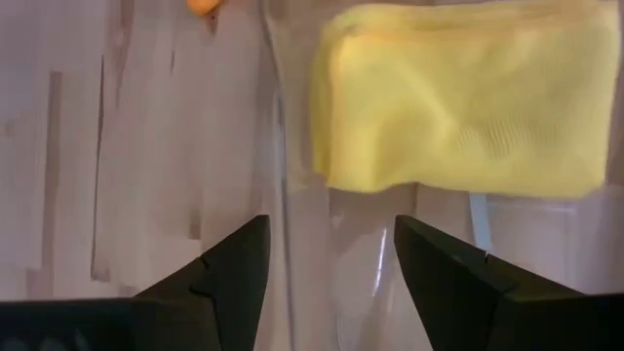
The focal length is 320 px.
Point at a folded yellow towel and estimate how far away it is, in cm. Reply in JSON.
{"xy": [458, 93], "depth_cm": 15.1}
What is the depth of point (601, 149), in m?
0.152
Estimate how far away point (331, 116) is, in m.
0.156
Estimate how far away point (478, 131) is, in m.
0.155
